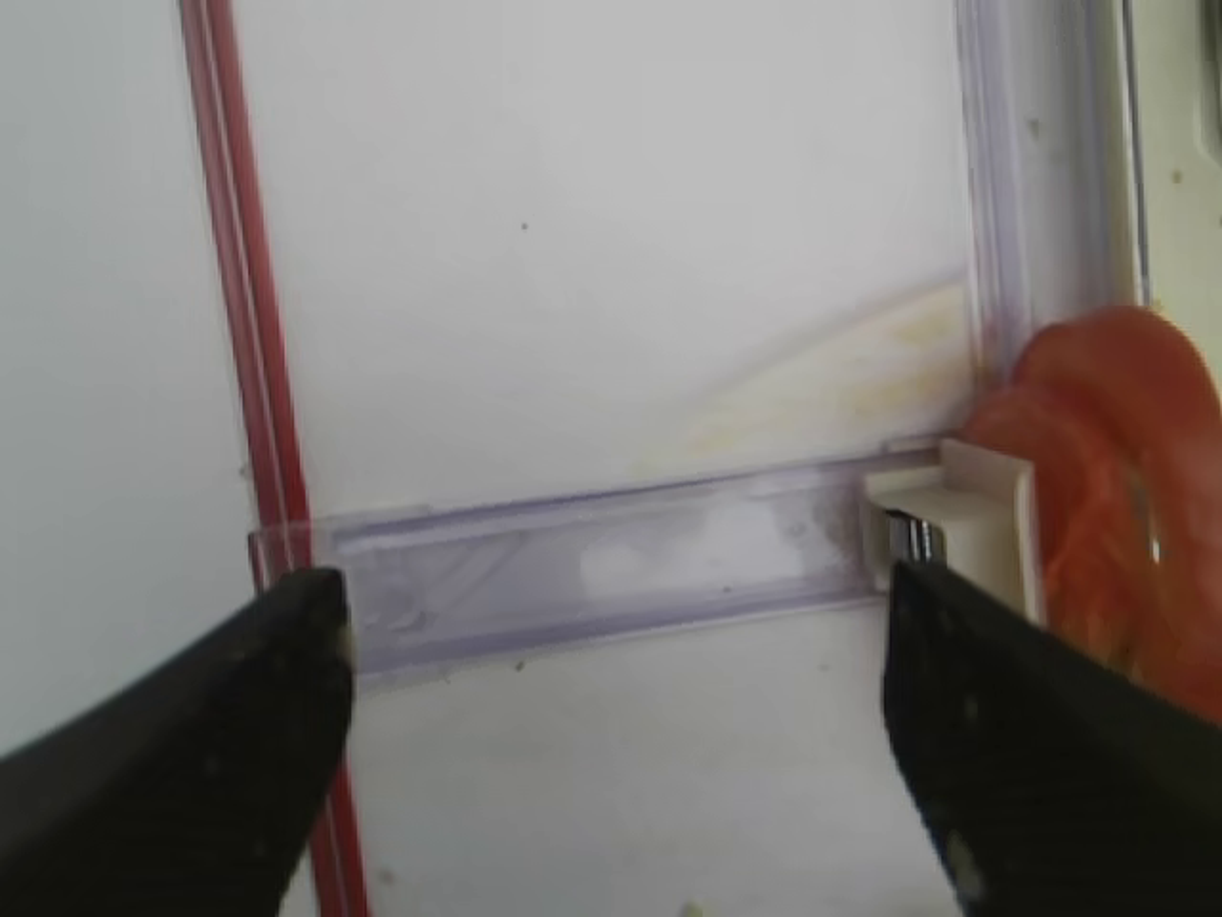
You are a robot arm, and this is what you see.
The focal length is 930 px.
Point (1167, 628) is six centimetres above the table.
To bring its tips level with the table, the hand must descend nine centimetres.
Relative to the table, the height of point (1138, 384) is six centimetres.
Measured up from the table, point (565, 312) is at zero centimetres.
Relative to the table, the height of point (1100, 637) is five centimetres.
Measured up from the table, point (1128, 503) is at six centimetres.
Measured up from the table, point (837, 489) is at zero centimetres.
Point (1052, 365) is four centimetres above the table.
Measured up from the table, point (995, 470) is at four centimetres.
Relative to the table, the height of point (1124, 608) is six centimetres.
